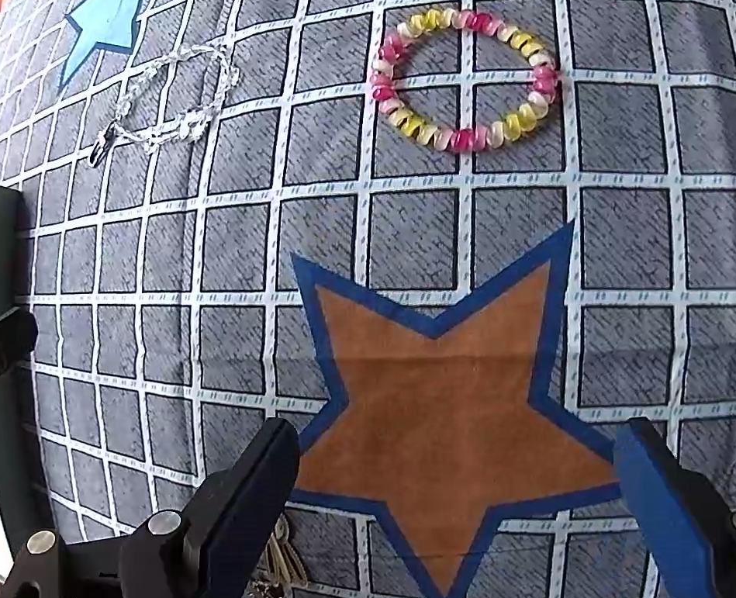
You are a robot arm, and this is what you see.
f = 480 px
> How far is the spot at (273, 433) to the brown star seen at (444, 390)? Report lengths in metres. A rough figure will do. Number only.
0.08
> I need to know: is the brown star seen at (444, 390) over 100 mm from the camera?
yep
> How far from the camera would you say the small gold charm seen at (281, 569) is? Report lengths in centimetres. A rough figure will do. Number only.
19
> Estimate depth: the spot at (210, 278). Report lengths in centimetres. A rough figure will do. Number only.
21
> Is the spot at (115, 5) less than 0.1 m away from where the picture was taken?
nope
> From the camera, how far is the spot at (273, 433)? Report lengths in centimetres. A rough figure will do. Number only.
11
